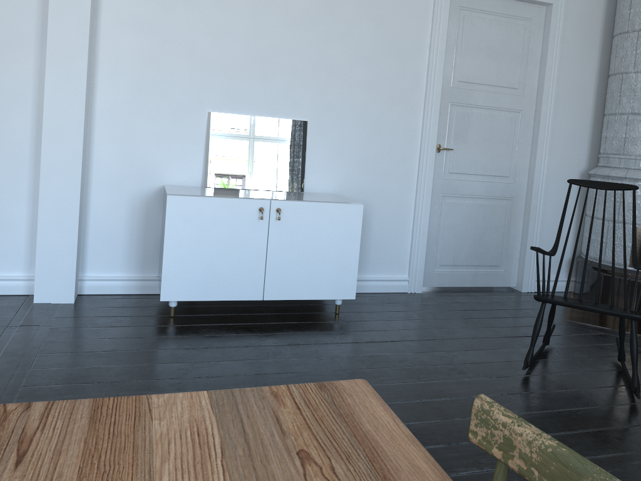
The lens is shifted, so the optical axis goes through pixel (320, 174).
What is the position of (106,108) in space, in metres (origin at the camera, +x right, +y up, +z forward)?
(-1.36, 0.42, 3.50)

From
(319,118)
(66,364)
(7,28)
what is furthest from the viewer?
(319,118)

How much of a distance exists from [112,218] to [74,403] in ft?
9.71

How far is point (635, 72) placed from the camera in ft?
13.7

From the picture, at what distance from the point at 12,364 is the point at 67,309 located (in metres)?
0.78

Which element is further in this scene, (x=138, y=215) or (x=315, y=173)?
(x=315, y=173)

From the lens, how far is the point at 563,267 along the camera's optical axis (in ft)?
15.4

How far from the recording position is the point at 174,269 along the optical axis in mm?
3166

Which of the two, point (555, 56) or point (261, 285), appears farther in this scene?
point (555, 56)

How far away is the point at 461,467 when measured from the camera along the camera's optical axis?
6.42ft

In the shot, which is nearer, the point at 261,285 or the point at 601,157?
the point at 261,285

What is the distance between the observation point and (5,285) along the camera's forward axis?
3.40 metres

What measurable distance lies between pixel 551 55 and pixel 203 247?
10.3ft

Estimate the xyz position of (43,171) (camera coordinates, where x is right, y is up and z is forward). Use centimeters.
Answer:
(-163, 2, 324)

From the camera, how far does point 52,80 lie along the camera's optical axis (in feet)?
10.6

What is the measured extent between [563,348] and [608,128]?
197 cm

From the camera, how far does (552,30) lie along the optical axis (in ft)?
14.5

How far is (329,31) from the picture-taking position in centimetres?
390

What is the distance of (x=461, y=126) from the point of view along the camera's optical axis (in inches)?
171

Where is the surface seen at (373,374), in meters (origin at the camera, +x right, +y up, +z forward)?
(0.26, -0.97, 2.69)

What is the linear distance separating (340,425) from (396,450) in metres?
0.09

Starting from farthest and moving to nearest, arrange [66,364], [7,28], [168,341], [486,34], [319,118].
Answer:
[486,34]
[319,118]
[7,28]
[168,341]
[66,364]

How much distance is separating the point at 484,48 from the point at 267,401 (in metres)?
4.00
